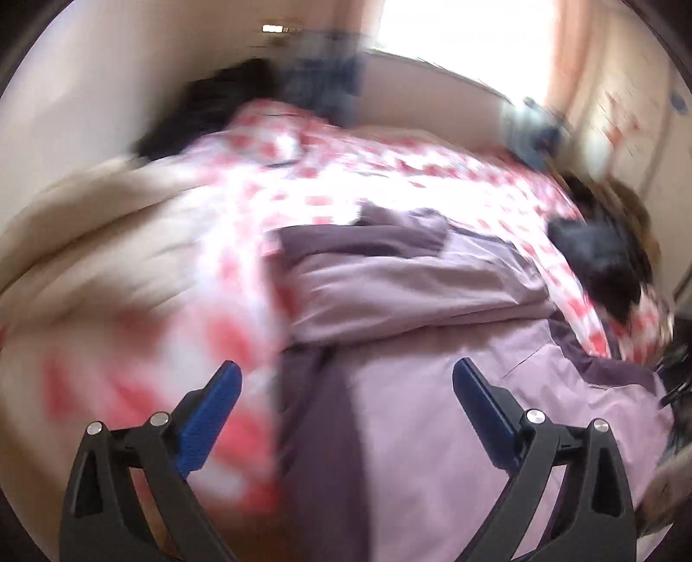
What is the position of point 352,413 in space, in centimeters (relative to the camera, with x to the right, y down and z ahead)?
(0.4, 12.1, 23.8)

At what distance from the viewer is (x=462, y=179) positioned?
0.91m

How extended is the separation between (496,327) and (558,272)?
441 mm

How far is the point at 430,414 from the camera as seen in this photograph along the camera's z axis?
241 mm

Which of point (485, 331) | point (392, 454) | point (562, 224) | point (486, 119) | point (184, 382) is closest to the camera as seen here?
point (184, 382)

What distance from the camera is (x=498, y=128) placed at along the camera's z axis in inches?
44.60

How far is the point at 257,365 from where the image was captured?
0.26 metres

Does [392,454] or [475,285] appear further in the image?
[475,285]

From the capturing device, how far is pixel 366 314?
11.53 inches

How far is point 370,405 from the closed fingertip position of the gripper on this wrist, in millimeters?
143

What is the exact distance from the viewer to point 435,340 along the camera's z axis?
316mm

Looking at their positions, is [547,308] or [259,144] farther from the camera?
[259,144]

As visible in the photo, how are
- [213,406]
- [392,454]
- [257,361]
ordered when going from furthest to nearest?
1. [257,361]
2. [392,454]
3. [213,406]

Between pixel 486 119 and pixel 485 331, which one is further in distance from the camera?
pixel 486 119

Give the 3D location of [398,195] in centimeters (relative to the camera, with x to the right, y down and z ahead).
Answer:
(14.9, -27.6, 73.5)

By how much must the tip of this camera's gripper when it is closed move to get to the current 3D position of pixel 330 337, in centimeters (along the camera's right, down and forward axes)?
(-1.9, 1.7, 15.2)

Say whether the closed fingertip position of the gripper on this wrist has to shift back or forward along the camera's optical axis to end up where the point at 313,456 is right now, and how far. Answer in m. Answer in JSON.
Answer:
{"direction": "forward", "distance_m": 0.072}

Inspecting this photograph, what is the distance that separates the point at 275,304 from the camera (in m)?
0.34

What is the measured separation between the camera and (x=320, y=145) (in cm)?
78.9

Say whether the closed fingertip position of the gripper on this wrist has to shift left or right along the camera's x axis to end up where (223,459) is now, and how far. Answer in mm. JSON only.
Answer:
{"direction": "left", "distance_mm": 105}

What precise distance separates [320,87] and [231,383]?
118.8cm

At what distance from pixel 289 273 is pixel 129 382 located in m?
0.25

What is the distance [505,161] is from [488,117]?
0.899 feet

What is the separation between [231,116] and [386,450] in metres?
0.91

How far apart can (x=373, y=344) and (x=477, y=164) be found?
1.07 meters

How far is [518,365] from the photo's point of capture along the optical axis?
30.1 centimetres

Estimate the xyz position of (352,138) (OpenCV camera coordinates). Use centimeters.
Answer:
(1.7, -57.6, 89.7)
